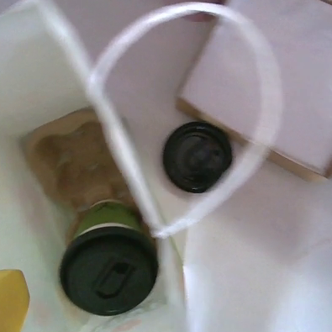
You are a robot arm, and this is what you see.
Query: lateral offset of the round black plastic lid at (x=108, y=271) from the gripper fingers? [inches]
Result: Estimate: 2.7 inches left.
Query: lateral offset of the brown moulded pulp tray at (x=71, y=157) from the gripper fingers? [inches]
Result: Estimate: 5.9 inches left.
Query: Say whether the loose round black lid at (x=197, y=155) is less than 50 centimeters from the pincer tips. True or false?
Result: True
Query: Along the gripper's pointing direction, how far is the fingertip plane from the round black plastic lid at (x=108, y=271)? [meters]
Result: Something like 0.140 meters.
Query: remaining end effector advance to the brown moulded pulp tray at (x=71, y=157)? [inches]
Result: Still 12.0 inches.
